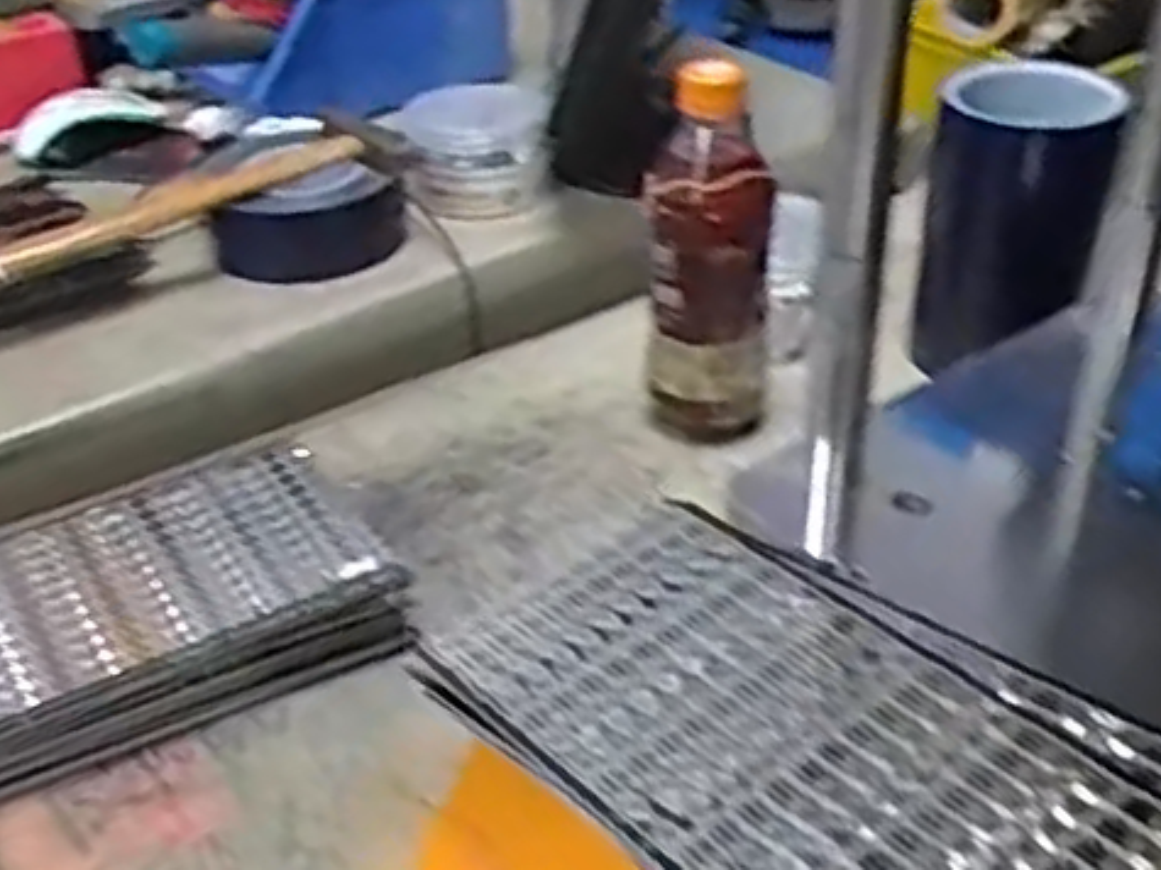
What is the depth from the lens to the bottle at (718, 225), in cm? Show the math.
Opposite edges: (708, 58), (708, 441)
True size across the view ~ 18.5 cm
Size in the image = 441 - 58 = 383 px
Focal length ~ 1440 px
Depth = focal length * true size / size in the image = 1440 * 18.5 / 383 = 69.6 cm
